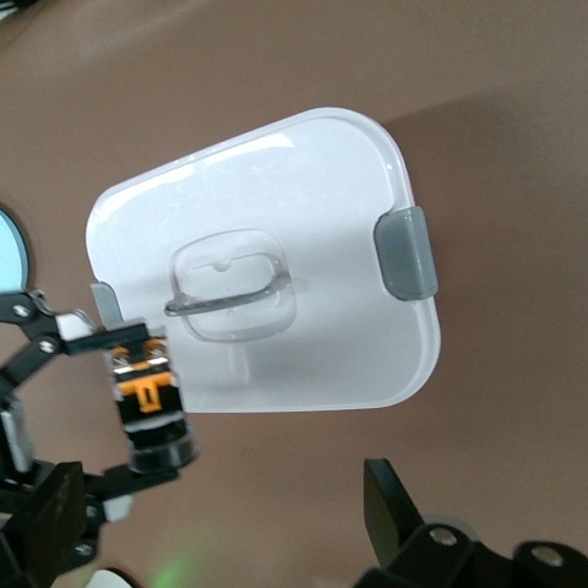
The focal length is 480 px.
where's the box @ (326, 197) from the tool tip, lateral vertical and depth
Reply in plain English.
The TCP reaches the box @ (326, 197) after a tool-frame translation of 6.6 cm right, 11.0 cm up and 20.2 cm forward.
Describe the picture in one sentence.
A white lidded container with grey side clips and a handle on top sits on a brown surface, with black robot gripper parts in the foreground.
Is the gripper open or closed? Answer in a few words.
It looks open.
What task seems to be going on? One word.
Grasping
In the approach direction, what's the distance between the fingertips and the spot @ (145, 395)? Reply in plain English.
The forward offset of the spot @ (145, 395) from the gripper's fingertips along the approach axis is 7.3 cm.
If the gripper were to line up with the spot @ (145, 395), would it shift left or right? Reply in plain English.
Relative to my fingers, the spot @ (145, 395) is on my left.
